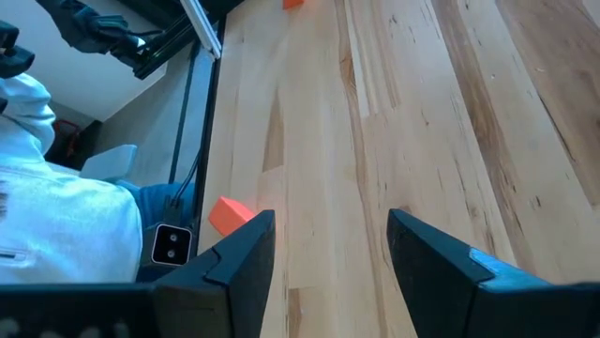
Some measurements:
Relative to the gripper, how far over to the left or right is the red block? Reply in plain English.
For the red block: 8.7 centimeters to the left.
